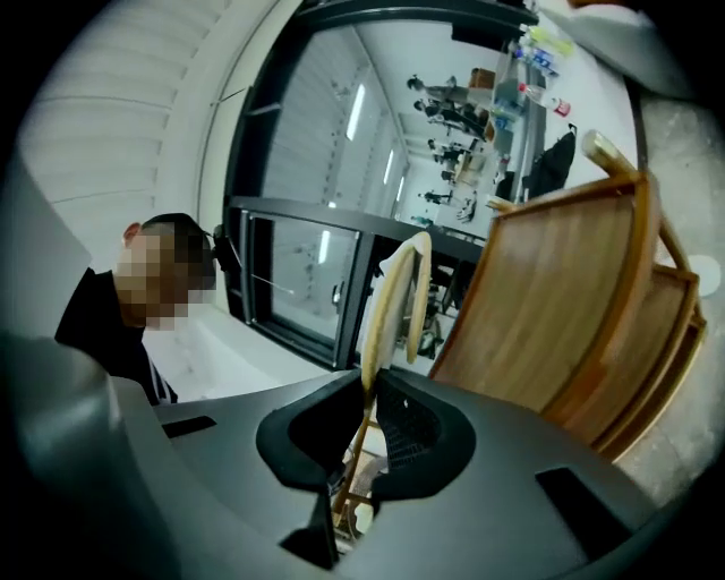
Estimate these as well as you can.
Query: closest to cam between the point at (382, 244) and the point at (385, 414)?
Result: The point at (385, 414)
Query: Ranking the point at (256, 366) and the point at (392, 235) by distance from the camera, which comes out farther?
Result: The point at (256, 366)
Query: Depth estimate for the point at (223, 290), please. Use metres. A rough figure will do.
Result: 1.10 m
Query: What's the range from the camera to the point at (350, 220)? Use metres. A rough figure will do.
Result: 0.70 m
